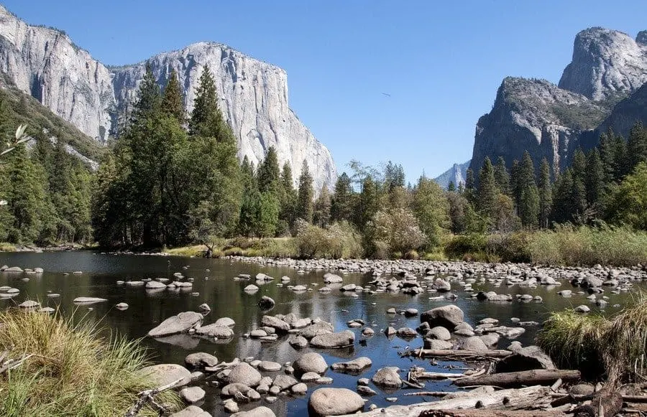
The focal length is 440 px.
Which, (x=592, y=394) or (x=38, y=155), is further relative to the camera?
(x=38, y=155)

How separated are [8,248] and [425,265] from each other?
4383cm

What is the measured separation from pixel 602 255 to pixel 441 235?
1343cm

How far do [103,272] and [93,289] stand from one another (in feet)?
26.9

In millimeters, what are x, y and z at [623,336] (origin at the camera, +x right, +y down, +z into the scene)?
(4949, 2110, 7289)

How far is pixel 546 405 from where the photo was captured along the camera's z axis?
243 inches

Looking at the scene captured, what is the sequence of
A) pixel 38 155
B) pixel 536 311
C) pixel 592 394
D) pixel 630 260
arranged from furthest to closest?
pixel 38 155
pixel 630 260
pixel 536 311
pixel 592 394

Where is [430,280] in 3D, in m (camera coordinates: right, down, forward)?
(5.77, 3.90, 23.73)

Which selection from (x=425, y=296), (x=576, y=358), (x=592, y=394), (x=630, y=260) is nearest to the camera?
(x=592, y=394)

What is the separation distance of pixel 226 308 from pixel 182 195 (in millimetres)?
35217

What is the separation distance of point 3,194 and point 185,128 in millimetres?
23238

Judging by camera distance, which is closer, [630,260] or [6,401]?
[6,401]

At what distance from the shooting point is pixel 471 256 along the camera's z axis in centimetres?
3606

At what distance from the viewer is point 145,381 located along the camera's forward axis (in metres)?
5.99

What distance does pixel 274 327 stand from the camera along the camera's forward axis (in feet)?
41.4

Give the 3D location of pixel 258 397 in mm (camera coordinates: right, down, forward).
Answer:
(-1115, 3254, 7578)

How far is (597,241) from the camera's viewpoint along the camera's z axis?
30.2 metres

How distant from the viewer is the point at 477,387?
24.2 ft

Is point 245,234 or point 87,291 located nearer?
point 87,291

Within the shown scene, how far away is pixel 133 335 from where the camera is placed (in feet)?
38.1

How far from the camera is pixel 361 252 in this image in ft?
127

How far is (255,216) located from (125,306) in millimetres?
41563

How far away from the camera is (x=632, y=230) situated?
111ft
